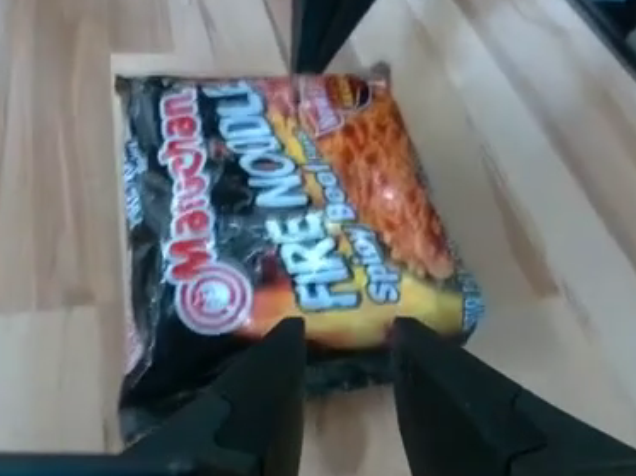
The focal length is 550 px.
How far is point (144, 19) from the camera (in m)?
0.295
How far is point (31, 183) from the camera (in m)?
0.220
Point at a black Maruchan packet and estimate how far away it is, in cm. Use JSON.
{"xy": [285, 226], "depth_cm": 18.4}
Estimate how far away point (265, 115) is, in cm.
21.0
